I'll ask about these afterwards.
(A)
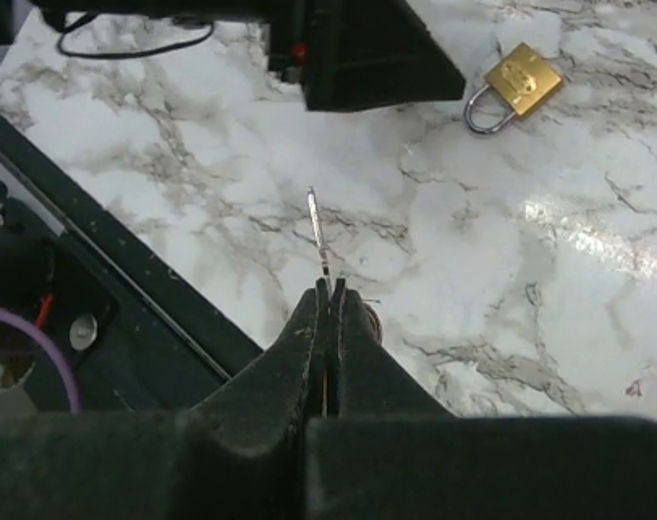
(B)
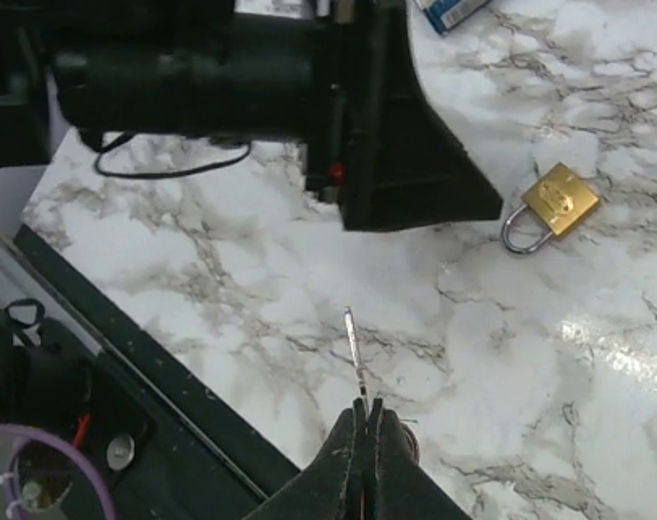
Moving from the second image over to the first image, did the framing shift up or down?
down
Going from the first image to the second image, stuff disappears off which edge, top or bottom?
bottom
